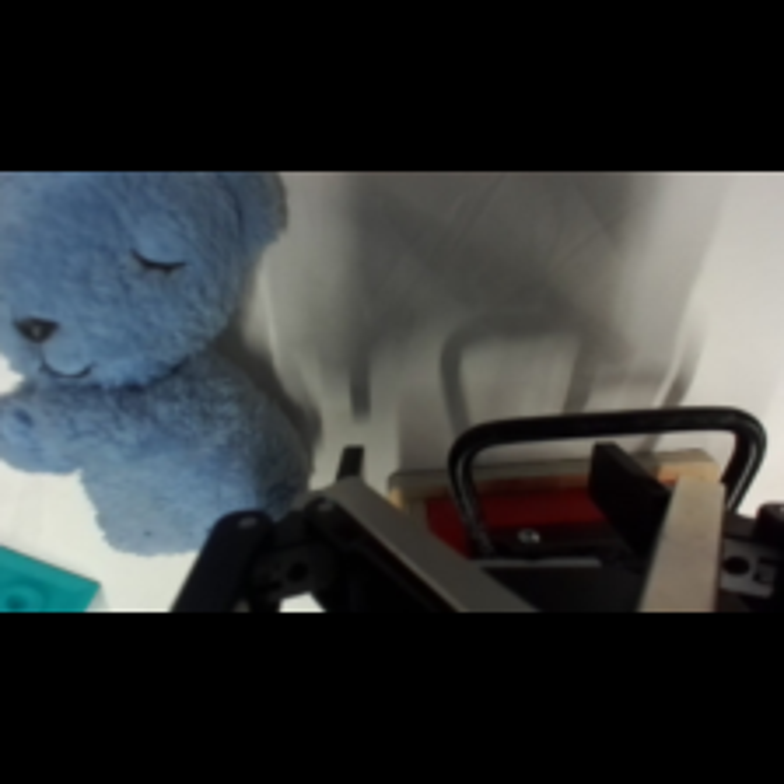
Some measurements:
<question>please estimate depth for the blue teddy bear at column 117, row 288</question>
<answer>104 millimetres</answer>
